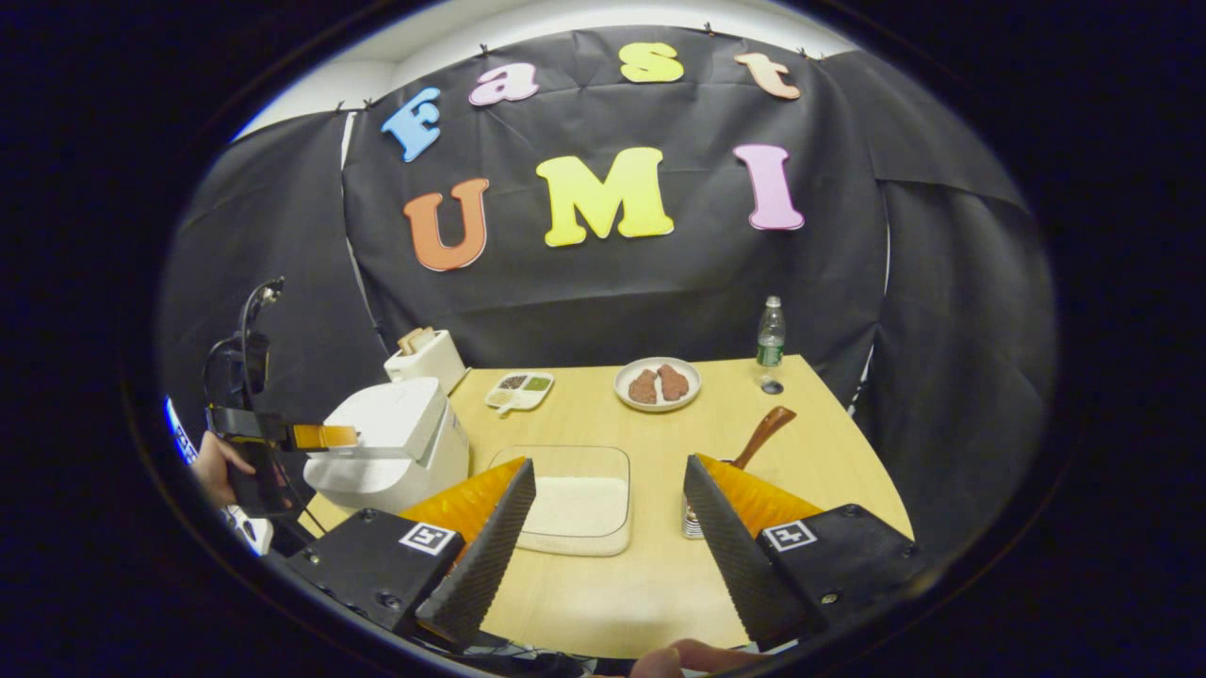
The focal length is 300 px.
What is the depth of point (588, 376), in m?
0.792
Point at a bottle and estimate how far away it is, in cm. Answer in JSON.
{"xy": [773, 328], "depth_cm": 57.3}
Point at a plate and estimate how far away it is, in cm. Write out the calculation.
Location: (646, 363)
Edge pixels: (614, 384), (701, 384)
Size in the image = 701 - 614 = 87 px
Physical size: about 20.5 cm
Depth = focal length * physical size / size in the image = 300 * 20.5 / 87 = 70.7 cm
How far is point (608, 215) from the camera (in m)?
0.766
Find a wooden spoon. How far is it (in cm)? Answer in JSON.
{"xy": [780, 415], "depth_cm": 28.4}
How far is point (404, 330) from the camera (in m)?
0.912
